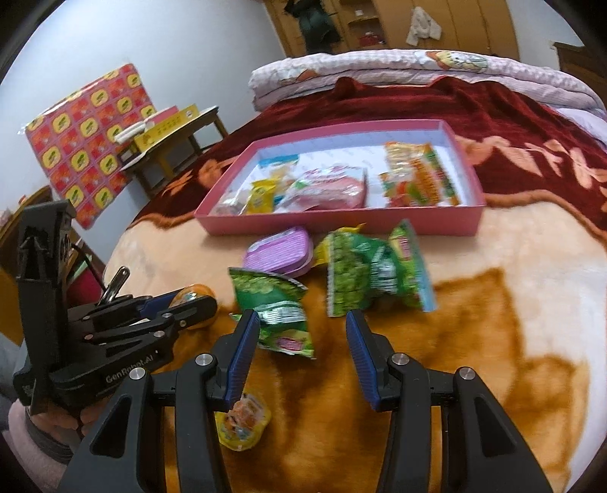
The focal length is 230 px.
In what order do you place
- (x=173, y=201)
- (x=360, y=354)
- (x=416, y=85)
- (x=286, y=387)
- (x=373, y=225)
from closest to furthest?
(x=360, y=354), (x=286, y=387), (x=373, y=225), (x=173, y=201), (x=416, y=85)

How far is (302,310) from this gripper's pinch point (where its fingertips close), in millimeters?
14

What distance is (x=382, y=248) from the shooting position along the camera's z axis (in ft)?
0.458

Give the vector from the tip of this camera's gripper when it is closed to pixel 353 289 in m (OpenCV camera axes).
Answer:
(0.030, -0.014, 0.016)

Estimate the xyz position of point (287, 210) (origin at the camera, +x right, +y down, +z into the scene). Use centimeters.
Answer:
(-1.5, -3.8, 19.8)

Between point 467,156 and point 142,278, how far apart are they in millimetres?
456

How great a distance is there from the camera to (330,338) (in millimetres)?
144

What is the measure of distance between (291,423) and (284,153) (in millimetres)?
335

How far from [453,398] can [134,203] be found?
1.580 metres

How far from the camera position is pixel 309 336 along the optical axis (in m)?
0.138

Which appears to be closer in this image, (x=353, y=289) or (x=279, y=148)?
(x=353, y=289)

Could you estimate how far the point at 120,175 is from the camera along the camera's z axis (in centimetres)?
102.0

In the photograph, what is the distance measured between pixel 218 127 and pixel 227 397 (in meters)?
1.608

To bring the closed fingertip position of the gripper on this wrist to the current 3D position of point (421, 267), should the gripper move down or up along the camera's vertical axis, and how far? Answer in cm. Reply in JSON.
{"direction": "up", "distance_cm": 2.9}

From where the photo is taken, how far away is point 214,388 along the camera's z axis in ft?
0.213

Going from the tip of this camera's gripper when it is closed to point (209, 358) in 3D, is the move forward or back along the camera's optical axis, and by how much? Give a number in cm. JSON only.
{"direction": "back", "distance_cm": 5.5}

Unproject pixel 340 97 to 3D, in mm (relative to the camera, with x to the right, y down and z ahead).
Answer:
(106, -467, 575)

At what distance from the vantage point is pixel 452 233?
0.157 m

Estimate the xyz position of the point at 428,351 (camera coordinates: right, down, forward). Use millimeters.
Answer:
(74, 58, 118)

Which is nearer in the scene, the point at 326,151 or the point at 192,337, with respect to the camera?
the point at 192,337

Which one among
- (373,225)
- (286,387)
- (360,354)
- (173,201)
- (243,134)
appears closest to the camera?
(360,354)

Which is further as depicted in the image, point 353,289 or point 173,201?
point 173,201

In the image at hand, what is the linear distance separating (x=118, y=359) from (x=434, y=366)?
0.175 meters

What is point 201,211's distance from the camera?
0.247 metres

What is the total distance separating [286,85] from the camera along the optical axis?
2.885 ft

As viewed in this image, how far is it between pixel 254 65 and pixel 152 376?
293.3 centimetres

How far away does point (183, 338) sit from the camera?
178mm
